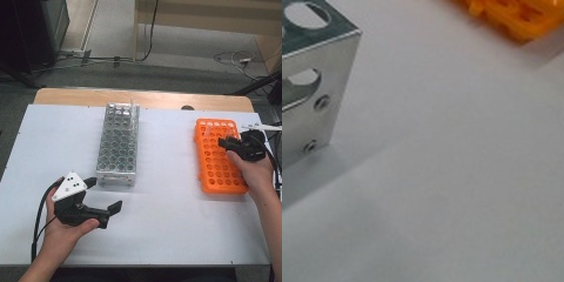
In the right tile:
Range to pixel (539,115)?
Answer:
29.7 centimetres
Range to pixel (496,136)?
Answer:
26.9 centimetres
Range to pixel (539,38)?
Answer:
37.0 centimetres
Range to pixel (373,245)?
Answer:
19.3 centimetres
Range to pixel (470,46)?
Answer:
33.0 centimetres
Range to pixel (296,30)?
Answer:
15.8 centimetres
